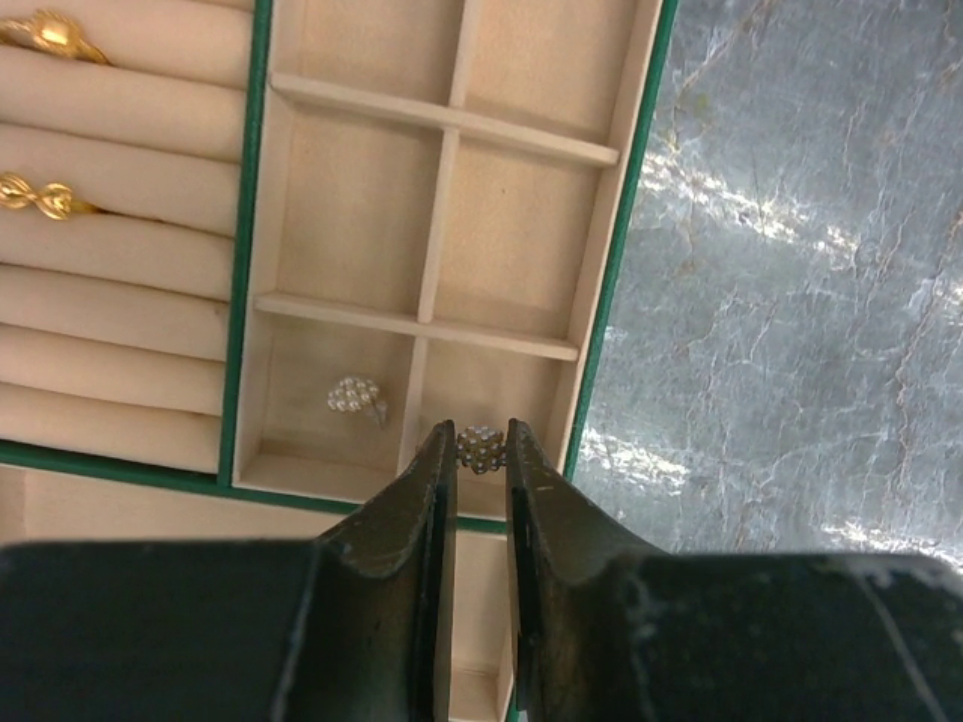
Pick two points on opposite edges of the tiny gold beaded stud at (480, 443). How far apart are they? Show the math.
Actual size ≈ 1.2 cm
Edge pixels: (480, 426), (480, 473)
Size in the image = 473 - 426 = 47 px
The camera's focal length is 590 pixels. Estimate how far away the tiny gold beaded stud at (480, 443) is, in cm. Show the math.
Distance = focal length * actual size / size in the image = 590 * 1.2 / 47 = 15.1 cm
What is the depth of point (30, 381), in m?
0.144
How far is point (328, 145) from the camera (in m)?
0.149
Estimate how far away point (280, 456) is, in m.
0.163
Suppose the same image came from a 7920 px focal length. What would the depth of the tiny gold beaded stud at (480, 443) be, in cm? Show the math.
Distance = focal length * actual size / size in the image = 7920 * 1.2 / 47 = 202.2 cm
